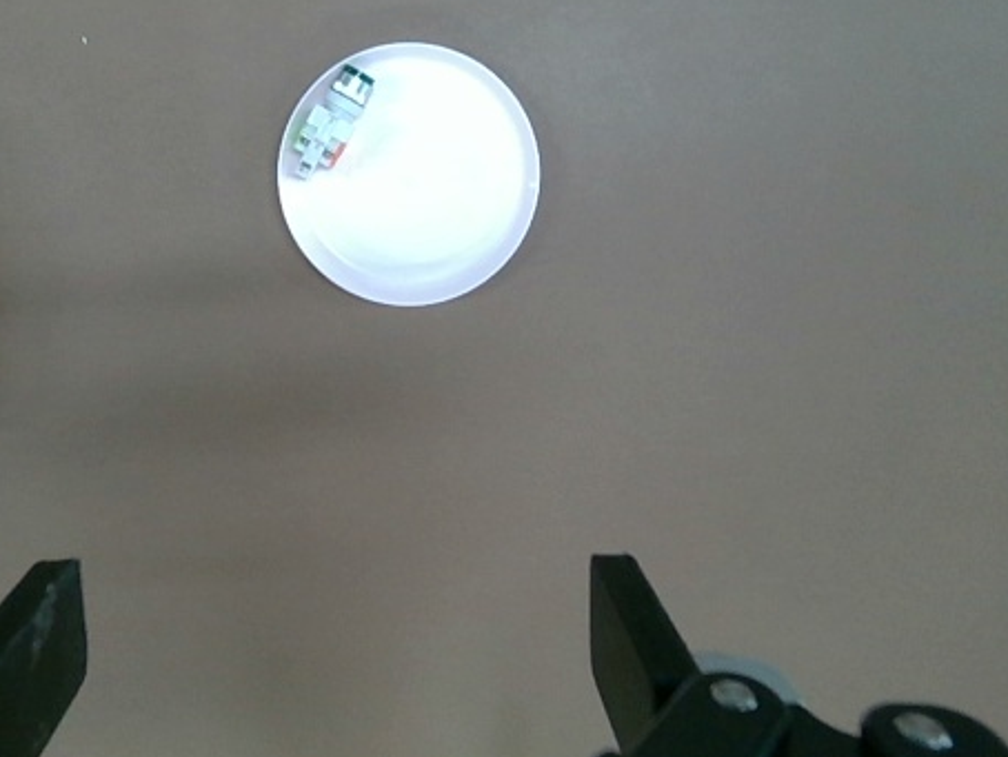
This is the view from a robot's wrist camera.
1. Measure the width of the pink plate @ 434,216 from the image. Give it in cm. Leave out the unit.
18.5
